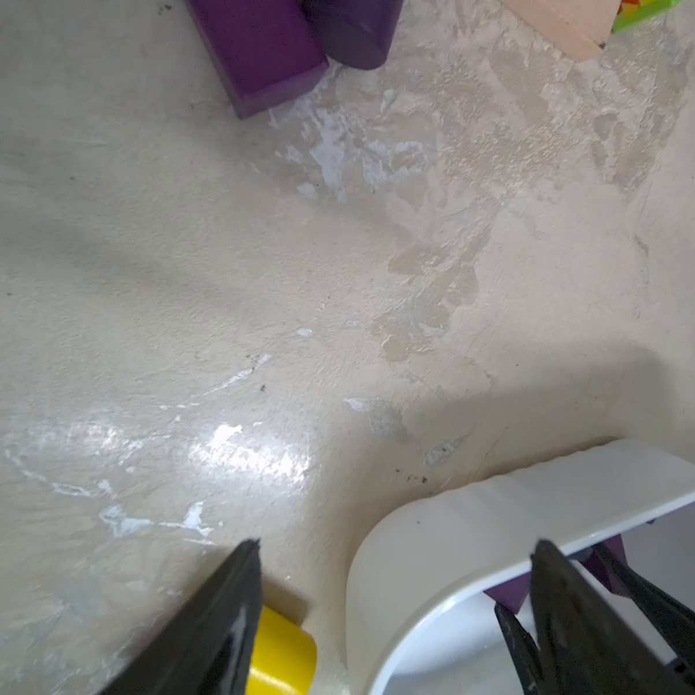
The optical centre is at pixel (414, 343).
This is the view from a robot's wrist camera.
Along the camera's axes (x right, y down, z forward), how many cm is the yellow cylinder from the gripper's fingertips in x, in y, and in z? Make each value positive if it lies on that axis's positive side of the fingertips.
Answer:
(-5.0, 8.3, 7.5)
